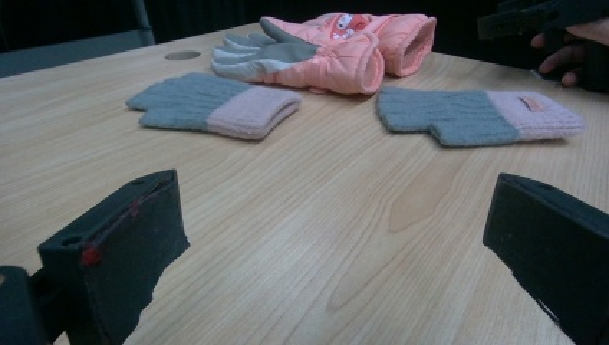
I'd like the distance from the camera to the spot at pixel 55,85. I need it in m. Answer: 0.351 meters
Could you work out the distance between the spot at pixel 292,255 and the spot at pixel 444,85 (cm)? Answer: 29.1 centimeters
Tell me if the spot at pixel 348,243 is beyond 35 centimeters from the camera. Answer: nope
